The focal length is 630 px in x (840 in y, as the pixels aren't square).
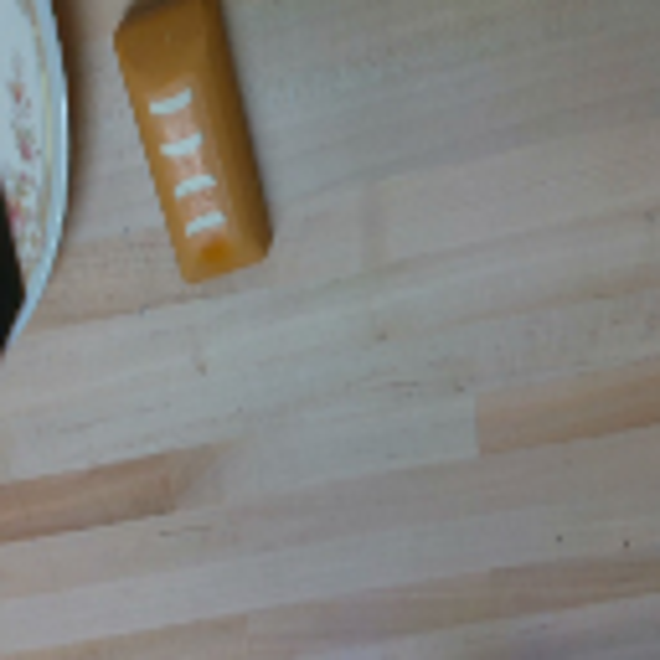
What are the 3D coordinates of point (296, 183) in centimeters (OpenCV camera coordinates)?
(-1.9, -5.9, 34.3)

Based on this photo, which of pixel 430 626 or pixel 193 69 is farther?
pixel 430 626

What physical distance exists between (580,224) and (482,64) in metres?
0.084

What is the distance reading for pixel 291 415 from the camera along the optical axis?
39.2 centimetres

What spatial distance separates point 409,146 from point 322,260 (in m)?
0.067

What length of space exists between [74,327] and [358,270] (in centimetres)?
16.9

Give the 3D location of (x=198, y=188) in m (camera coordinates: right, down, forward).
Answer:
(-0.067, -0.053, 0.324)

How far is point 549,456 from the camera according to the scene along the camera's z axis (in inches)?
15.49

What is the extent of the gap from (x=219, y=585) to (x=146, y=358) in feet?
0.440

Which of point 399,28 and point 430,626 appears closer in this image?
point 399,28

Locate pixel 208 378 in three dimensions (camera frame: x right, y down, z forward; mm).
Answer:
(-74, 23, 386)

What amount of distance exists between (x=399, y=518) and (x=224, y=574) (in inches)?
4.85

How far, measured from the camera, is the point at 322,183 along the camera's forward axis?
342mm

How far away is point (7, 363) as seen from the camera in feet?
1.266

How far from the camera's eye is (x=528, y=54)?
0.309 metres

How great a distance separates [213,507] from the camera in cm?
41.7

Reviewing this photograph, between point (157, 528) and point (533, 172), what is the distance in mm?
287

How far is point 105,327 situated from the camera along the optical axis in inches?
14.84

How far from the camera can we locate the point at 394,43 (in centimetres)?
31.1

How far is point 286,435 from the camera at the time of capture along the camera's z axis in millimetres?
397
